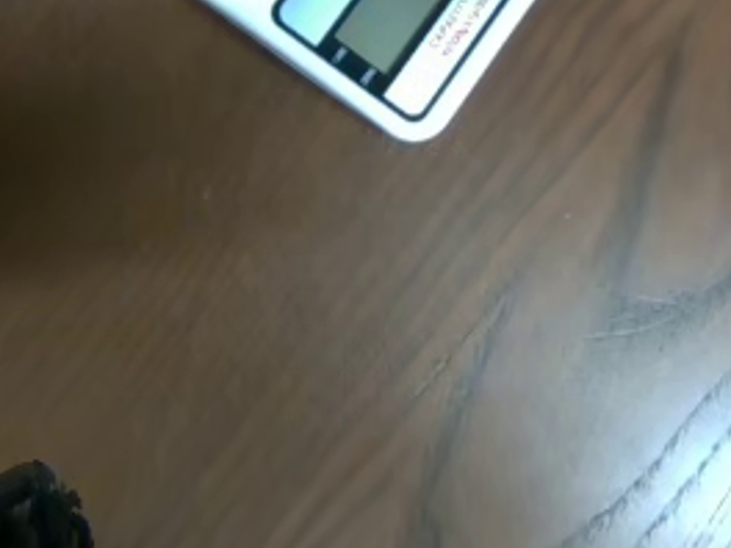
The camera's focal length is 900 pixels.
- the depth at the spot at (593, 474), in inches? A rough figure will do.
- 12in
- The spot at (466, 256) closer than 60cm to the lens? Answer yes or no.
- yes
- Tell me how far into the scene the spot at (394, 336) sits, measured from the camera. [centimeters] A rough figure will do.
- 29cm
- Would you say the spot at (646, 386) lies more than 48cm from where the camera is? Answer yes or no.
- no
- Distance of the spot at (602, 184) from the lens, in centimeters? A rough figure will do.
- 29cm
